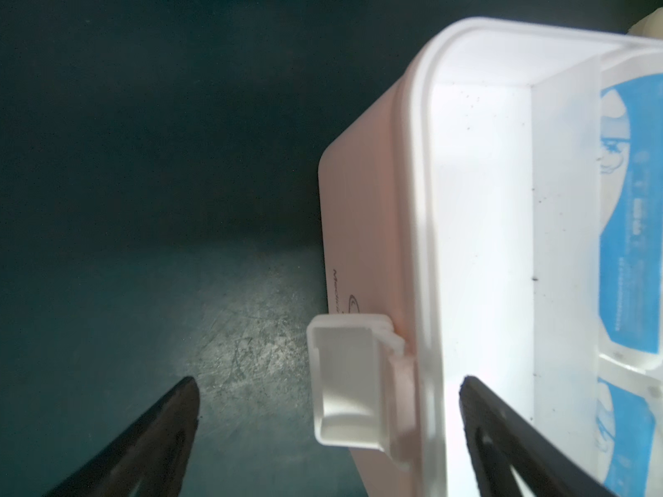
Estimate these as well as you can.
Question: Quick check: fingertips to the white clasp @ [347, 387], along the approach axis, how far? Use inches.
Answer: 0.3 in

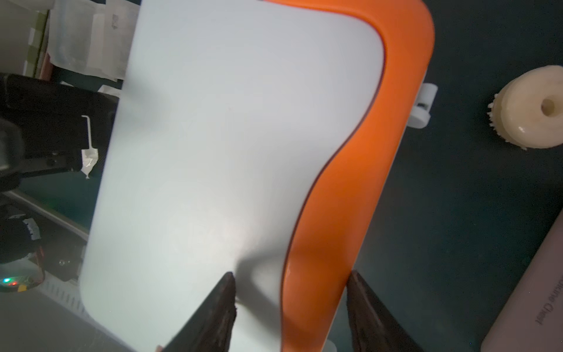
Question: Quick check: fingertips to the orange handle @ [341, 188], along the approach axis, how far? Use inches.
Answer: 0.3 in

